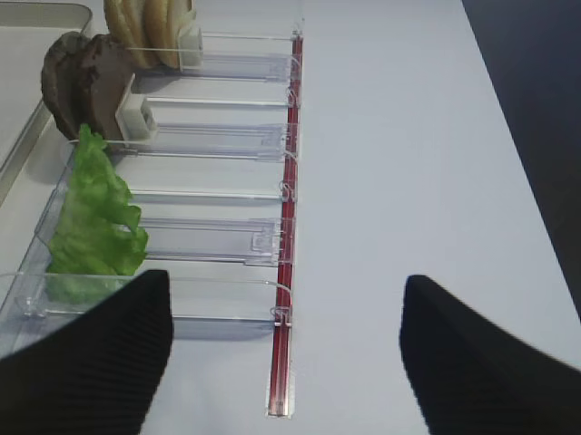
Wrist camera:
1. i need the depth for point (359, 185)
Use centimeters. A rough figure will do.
37 cm.
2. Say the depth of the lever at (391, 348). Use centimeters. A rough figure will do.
Not in frame.
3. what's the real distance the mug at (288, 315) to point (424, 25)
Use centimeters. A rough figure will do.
Mug not visible.
